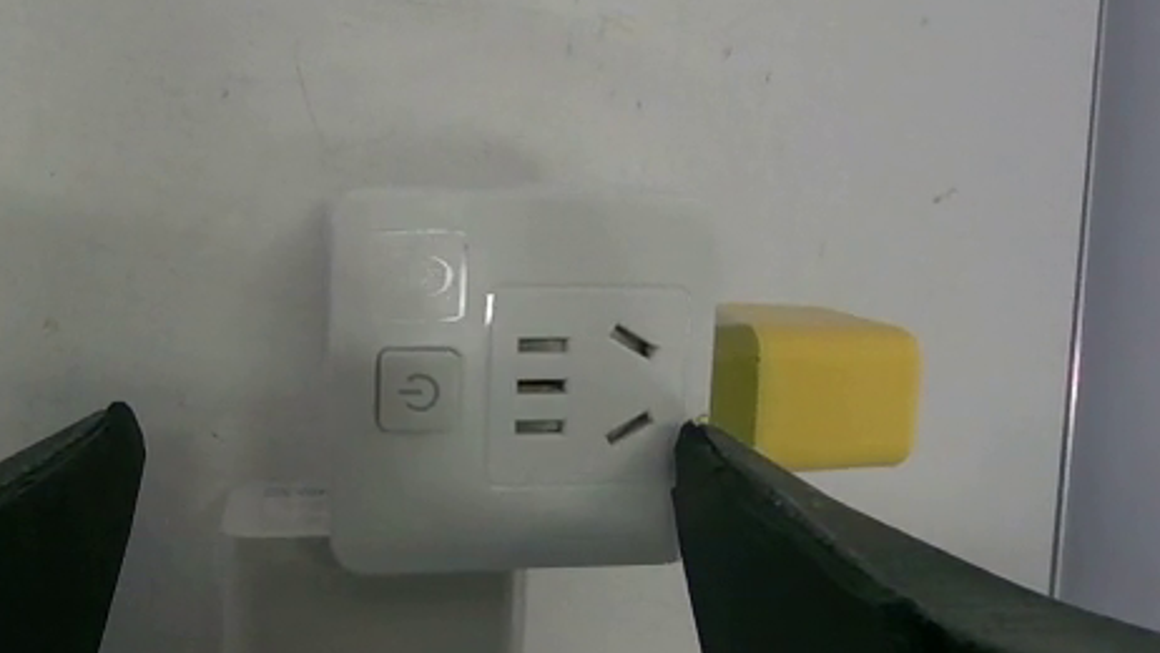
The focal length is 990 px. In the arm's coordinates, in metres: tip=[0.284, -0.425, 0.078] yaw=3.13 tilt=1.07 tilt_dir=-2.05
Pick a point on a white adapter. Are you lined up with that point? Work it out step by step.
White adapter: pixel (523, 335)
Where the gripper would land, going straight down: (404, 439)
Offset right in the image ≈ 0.010 m
Offset up in the image ≈ 0.016 m
Image right, in the arm's axes = (cos(yaw), sin(yaw)) = (cos(3.13), sin(3.13)) = (-1.000, 0.012)
Image up, in the arm's axes = (-sin(yaw), cos(yaw)) = (-0.012, -1.000)
Move = offset right × image right + offset up × image up = 0.010 × (-1.000, 0.012) + 0.016 × (-0.012, -1.000) = (-0.010, -0.016) m
Goal = tip + move = (0.284, -0.425) + (-0.010, -0.016) = (0.274, -0.441) m
Length of the move = √((-0.010)² + (-0.016)²) = 0.019 m
Lined up (within 0.02 m)? 0.019 < 0.02, so yes
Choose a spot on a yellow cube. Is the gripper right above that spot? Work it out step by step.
Yellow cube: pixel (817, 385)
Where the gripper would land, going straight down: (404, 439)
Offset right in the image ≈ 0.064 m
Offset up in the image ≈ 0.009 m
Image right, in the arm's axes = (cos(yaw), sin(yaw)) = (cos(3.13), sin(3.13)) = (-1.000, 0.012)
Image up, in the arm's axes = (-sin(yaw), cos(yaw)) = (-0.012, -1.000)
Move = offset right × image right + offset up × image up = 0.064 × (-1.000, 0.012) + 0.009 × (-0.012, -1.000) = (-0.064, -0.008) m
Goal = tip + move = (0.284, -0.425) + (-0.064, -0.008) = (0.220, -0.433) m
Length of the move = √((-0.064)² + (-0.008)²) = 0.064 m
Lined up (within 0.02 m)? 0.064 ≥ 0.02, so no
